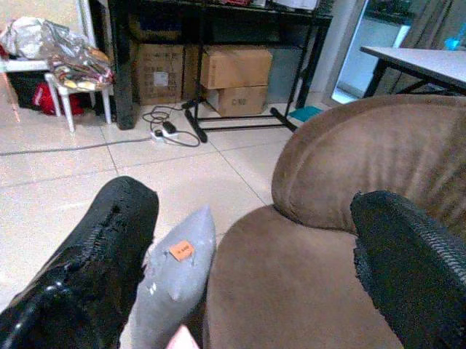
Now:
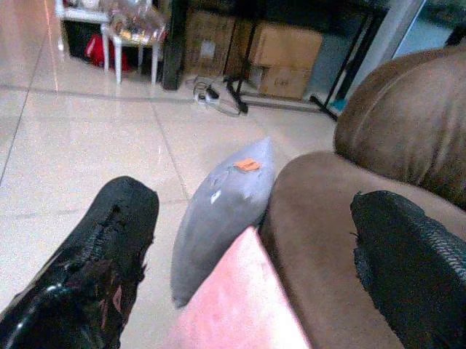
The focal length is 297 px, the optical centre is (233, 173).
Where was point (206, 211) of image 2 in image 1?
[148, 301]
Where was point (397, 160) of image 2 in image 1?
[330, 213]
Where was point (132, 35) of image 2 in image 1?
[77, 84]
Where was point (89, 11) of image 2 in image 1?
[31, 61]
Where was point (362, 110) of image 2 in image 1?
[289, 174]
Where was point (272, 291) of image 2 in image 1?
out of view
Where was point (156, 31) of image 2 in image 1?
[101, 76]
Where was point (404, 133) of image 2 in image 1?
[331, 191]
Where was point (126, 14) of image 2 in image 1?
[67, 64]
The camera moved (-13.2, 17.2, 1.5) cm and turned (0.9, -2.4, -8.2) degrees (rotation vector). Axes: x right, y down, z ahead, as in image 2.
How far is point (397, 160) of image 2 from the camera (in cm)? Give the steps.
Same point in image 1: (330, 213)
Lens distortion: small
Without the rotation = (330, 213) rotated by (-0.9, 2.4, 8.2) degrees = (337, 233)
Parallax in y = 233 - 160 = 73 px
Pixels from centre = 233 - 173 = 60 px
Depth = (focal length * move down - pixels from centre * move ahead) / parallax = (297 * 17.2 - 60 * 1.5) / 73 = (5108.4 - 90) / 73 = 5018.4 / 73 = 68.7 cm
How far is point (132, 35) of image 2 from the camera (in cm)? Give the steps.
Same point in image 1: (77, 84)
Lens distortion: small
Without the rotation = (77, 84) rotated by (-0.9, 2.4, 8.2) degrees = (107, 71)
Parallax in y = 71 - 35 = 36 px
Pixels from centre = 71 - 173 = -102 px
Depth = (focal length * move down - pixels from centre * move ahead) / parallax = (297 * 17.2 - (-102) * 1.5) / 36 = (5108.4 - (-153)) / 36 = 5261.4 / 36 = 146.1 cm
